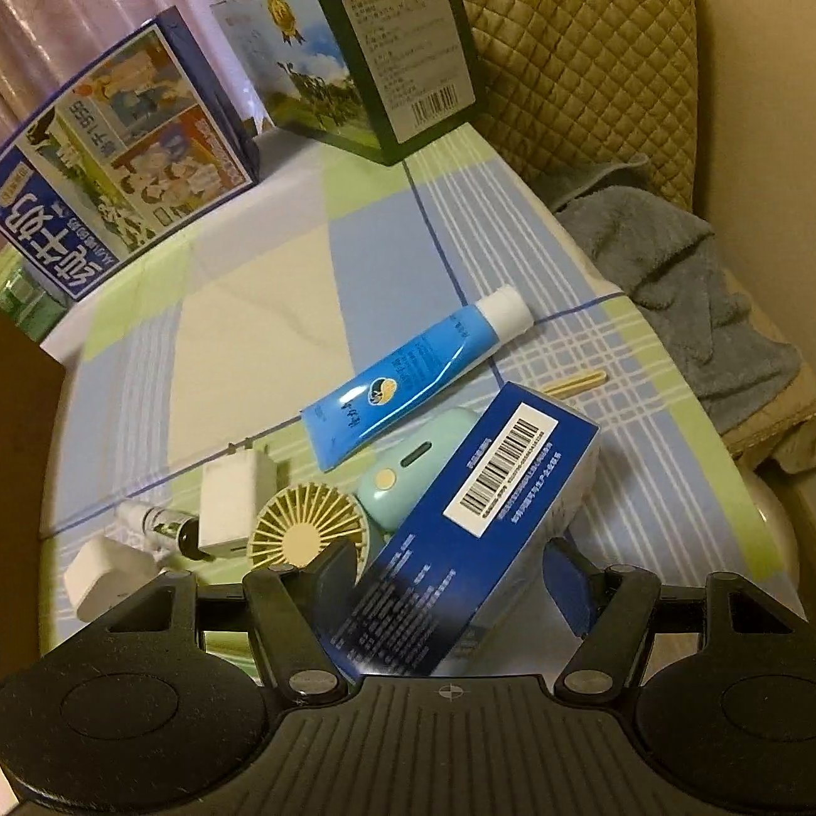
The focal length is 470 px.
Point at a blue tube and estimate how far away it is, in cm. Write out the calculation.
Position in the image: (344, 420)
Edges: (312, 443), (519, 295)
Size in pixels = √((519 − 312)² + (443 − 295)²) = 254 px
Actual size ≈ 14.0 cm
Depth = focal length × actual size ÷ size in pixels = 470 × 14.0 ÷ 254 = 25.9 cm
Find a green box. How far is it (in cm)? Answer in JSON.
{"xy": [369, 78], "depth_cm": 28.4}
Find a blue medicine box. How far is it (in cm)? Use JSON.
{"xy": [452, 570], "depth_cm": 14.7}
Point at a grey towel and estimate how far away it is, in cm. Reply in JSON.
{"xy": [651, 247], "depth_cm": 50.8}
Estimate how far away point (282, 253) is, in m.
0.343
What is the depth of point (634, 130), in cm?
53.4
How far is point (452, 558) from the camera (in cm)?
14.9
